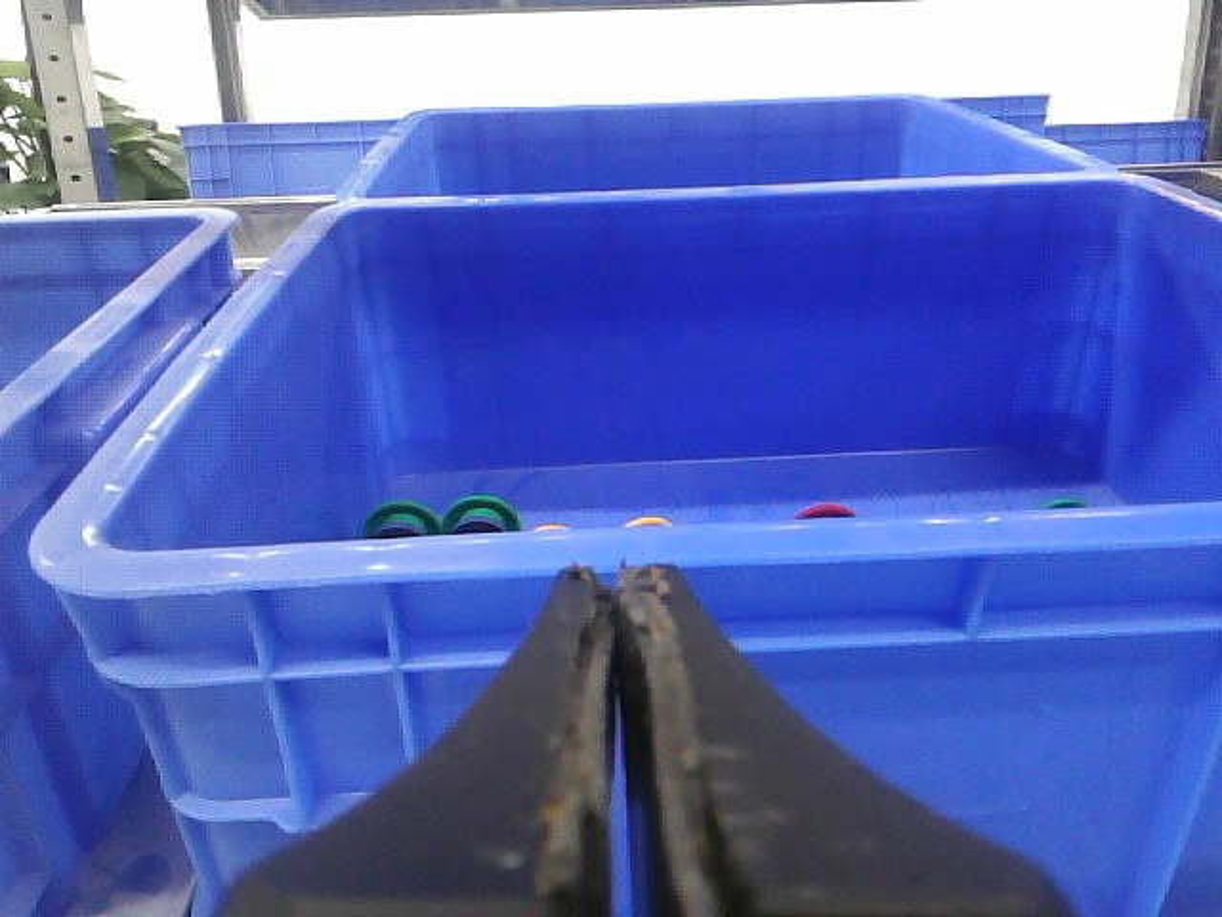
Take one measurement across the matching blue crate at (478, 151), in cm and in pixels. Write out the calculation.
Real size ≈ 43.4 cm
Edge pixels: (370, 156), (1030, 135)
Size in the image = sqrt((1030 - 370)^2 + (156 - 135)^2) = 660 px
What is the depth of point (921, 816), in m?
0.062
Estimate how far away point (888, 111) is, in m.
0.747
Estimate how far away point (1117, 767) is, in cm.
24.7
